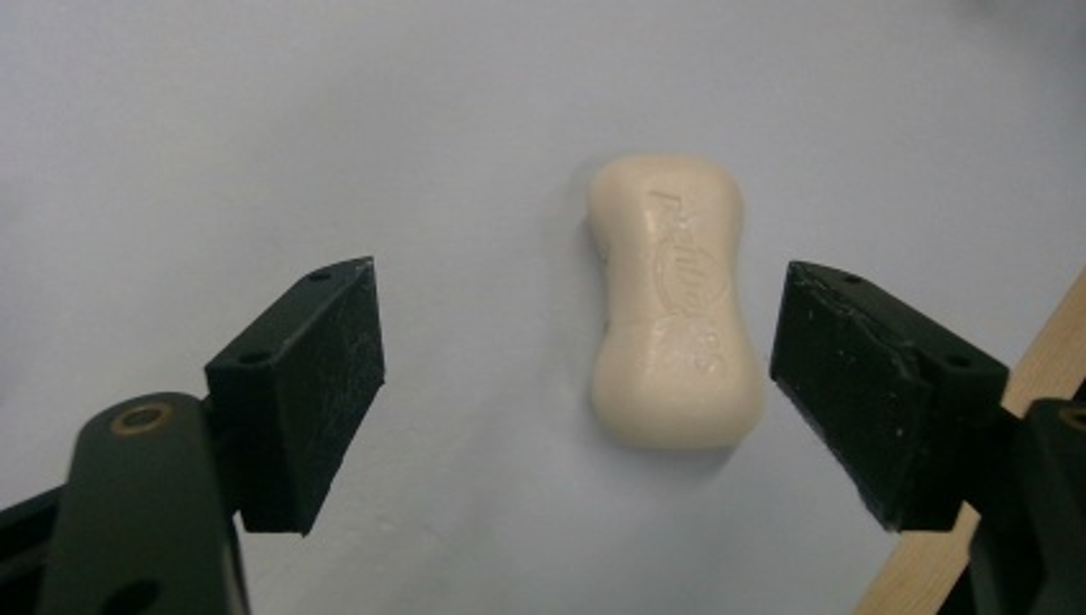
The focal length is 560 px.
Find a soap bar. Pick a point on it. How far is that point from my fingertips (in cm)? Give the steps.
Where the fingertips would meet: at (567, 283), depth ~ 10.8 cm
Soap bar: at (677, 377), depth ~ 15.3 cm
Ahead = object depth - fingertip depth = 15.3 - 10.8 = 4.5 cm
Right of the fingertips ~ 3.2 cm
Down from the fingertips ~ 2.4 cm
Straight-line distance = sqrt(ahead**2 + right**2 + down**2) = sqrt(4.5**2 + 3.2**2 + 2.4**2) = 6.0 cm
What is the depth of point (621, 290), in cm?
16.8
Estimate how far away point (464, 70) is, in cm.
21.2
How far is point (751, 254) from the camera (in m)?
0.201
